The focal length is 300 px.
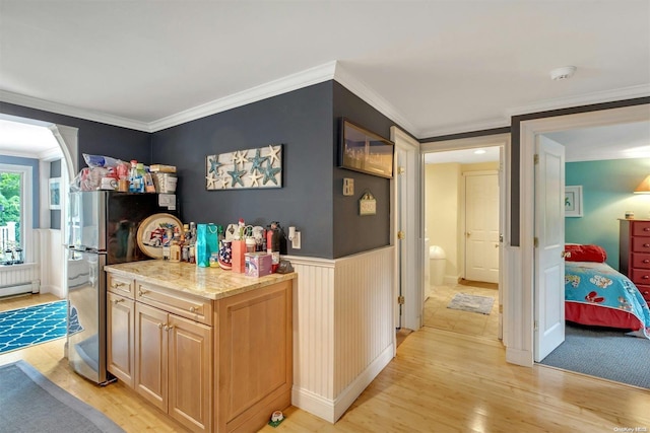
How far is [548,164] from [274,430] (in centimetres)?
316

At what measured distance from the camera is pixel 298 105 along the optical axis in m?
2.10

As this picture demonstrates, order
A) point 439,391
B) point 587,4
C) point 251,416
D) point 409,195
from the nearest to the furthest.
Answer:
point 587,4, point 251,416, point 439,391, point 409,195

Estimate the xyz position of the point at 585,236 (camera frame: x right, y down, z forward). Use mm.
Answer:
(4324, 337, 5004)

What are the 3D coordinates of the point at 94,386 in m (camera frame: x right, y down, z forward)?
(-1.76, 1.30, 2.30)

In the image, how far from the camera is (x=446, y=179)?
18.5 feet

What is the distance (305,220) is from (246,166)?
71 centimetres

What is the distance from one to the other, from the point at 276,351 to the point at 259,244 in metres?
0.72

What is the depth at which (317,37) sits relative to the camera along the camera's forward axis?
1607 millimetres

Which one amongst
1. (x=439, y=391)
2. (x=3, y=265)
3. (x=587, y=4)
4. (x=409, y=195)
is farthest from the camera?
(x=3, y=265)

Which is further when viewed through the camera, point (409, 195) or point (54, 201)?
point (54, 201)

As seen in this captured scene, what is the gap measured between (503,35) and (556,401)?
96.3 inches

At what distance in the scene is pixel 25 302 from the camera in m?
4.32

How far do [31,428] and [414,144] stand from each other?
3798mm

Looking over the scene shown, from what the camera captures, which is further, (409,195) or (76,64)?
(409,195)

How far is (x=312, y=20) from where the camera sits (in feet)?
4.82

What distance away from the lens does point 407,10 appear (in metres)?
1.40

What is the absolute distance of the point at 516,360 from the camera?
106 inches

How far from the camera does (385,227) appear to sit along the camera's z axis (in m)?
2.72

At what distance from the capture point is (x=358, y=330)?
2.23m

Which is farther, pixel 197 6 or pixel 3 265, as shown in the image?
pixel 3 265

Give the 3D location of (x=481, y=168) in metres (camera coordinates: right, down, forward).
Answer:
(2.95, -0.90, 5.68)

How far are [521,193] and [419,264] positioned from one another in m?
1.30
